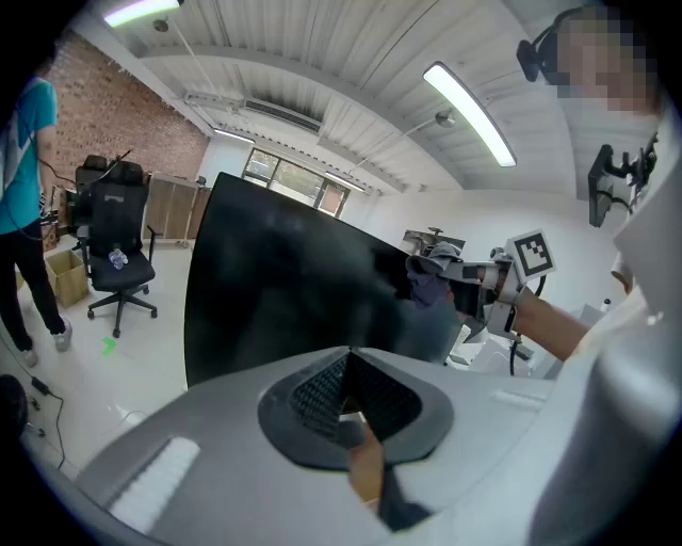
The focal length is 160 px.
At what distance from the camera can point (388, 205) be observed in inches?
163.07

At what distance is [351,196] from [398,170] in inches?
83.83

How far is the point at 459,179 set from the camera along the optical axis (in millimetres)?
2002

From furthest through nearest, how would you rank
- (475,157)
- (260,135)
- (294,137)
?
(260,135) → (294,137) → (475,157)

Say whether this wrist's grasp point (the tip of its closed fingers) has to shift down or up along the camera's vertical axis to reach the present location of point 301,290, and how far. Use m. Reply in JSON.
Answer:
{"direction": "up", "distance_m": 0.031}

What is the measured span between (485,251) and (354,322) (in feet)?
7.814

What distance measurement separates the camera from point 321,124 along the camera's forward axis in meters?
2.079

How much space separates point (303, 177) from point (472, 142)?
449.0 centimetres

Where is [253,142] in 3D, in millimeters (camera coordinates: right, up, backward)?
(-2272, 3237, -3104)

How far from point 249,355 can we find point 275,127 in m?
3.656

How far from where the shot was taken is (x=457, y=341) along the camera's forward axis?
36.16 inches

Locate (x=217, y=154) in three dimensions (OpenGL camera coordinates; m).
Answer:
(-3.635, 3.389, -3.349)

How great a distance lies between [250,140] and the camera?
10.084 feet

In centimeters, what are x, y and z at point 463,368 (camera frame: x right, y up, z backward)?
(69.9, -57.2, -73.1)

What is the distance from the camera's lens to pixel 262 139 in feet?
11.593

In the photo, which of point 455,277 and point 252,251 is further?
point 455,277

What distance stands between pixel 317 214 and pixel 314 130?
300.6 cm

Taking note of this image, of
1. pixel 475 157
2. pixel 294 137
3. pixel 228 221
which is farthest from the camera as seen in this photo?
pixel 294 137

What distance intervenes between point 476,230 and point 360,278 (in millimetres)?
2563

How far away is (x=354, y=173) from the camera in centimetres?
418.1

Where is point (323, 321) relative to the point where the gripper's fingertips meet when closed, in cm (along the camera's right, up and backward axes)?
(-3.4, -1.2, -9.1)

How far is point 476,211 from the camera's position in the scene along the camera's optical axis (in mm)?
1908

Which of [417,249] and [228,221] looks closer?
[228,221]

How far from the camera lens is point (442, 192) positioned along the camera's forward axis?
8.508 ft

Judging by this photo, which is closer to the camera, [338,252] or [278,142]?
[338,252]

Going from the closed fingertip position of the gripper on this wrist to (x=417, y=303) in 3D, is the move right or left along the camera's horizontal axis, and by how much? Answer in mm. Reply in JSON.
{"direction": "right", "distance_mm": 117}

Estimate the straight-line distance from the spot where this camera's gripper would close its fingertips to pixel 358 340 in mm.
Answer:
132
